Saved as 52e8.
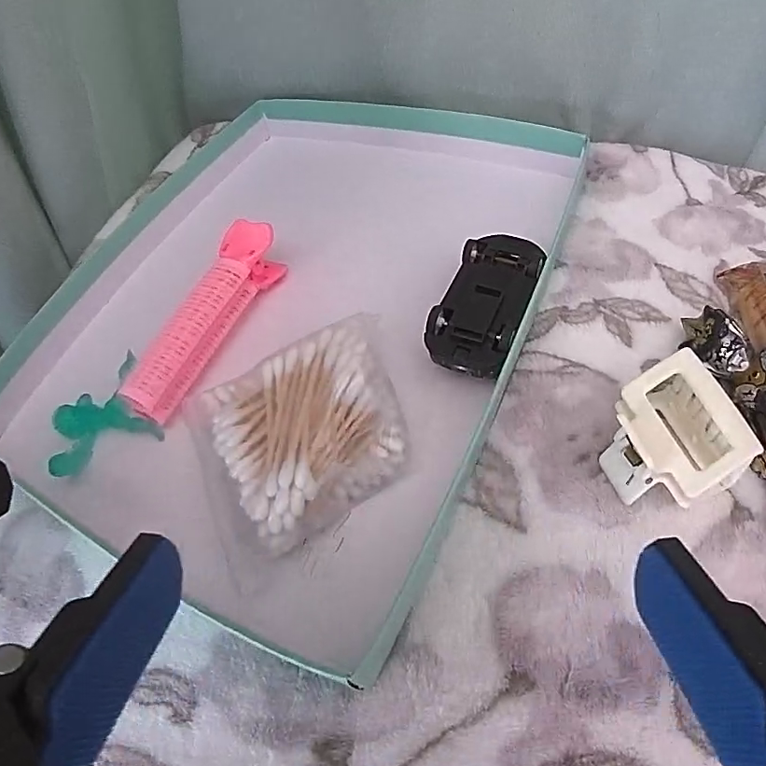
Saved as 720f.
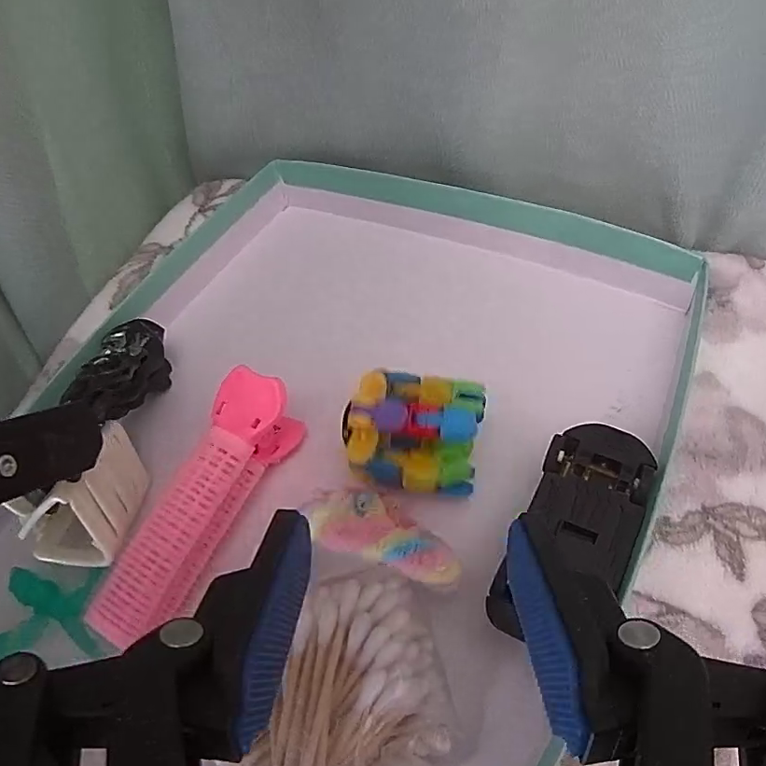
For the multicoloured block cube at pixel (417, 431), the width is 4.3 cm.
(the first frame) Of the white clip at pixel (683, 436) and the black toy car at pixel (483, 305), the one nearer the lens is the white clip.
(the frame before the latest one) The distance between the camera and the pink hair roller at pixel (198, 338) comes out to 23.8 cm.
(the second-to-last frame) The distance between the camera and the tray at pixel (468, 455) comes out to 18.1 cm.
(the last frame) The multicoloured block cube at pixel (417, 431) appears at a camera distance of 17.8 cm.
